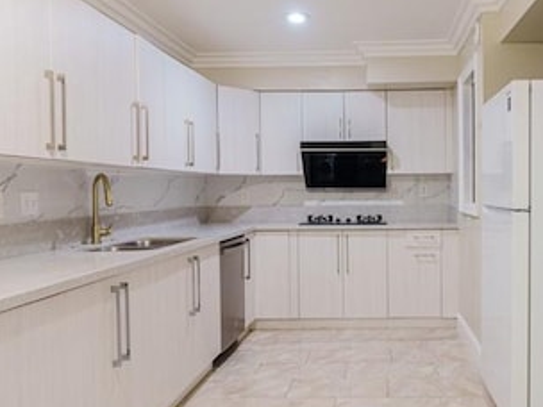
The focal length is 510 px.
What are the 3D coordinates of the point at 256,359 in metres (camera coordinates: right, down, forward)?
(-0.08, 1.13, 3.76)

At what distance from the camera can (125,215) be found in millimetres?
3648

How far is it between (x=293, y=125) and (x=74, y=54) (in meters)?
2.56

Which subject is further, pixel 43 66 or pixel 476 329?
pixel 476 329

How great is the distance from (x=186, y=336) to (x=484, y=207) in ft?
6.02

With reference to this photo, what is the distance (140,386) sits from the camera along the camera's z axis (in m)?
2.48

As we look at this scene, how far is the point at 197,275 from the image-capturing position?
10.5ft

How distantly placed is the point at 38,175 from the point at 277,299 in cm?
226

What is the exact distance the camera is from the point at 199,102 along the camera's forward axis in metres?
4.05

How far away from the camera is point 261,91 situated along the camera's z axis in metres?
4.82

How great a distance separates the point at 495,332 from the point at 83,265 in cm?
194

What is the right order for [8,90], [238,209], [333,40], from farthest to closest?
[238,209]
[333,40]
[8,90]

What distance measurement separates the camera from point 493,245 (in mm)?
2459

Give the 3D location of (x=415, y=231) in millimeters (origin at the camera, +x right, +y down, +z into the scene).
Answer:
(1234, 238, 4166)

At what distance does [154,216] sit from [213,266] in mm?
852

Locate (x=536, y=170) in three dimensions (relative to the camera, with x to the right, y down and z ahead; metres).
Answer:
(1.18, -0.15, 2.06)

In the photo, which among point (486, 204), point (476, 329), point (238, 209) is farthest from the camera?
point (238, 209)

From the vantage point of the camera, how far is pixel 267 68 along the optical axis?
15.5 ft

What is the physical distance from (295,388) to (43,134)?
77.7 inches

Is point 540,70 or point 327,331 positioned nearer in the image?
point 540,70

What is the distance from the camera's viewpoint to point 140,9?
3.65 metres

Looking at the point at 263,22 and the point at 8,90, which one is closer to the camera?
the point at 8,90

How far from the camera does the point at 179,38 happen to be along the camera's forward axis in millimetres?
4316
